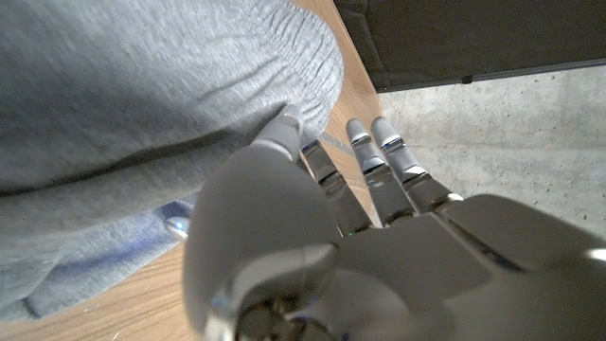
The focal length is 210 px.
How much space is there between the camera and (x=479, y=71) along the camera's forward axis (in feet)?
1.975

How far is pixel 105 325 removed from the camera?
0.547 ft

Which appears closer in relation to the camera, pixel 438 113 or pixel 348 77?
pixel 348 77

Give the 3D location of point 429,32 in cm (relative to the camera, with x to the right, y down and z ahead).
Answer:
(29.6, -32.1, 49.5)

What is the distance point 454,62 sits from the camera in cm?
58.2

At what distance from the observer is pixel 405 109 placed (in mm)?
823

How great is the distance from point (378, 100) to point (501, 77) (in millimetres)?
342

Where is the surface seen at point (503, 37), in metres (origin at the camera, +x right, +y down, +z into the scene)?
(0.455, -0.300, 0.479)

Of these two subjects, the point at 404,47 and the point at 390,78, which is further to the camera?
the point at 390,78

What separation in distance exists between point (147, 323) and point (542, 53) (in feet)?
2.916

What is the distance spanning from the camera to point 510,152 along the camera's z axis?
2.154 feet

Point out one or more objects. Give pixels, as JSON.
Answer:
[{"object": "gathered grey shorts", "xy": [142, 113]}]

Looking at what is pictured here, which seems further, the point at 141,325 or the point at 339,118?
the point at 339,118

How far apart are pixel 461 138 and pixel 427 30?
1.303ft

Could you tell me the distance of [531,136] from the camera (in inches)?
24.84

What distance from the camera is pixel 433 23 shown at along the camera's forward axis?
471 mm

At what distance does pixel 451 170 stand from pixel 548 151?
236 millimetres

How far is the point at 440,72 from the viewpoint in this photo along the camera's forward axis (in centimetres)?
62.4
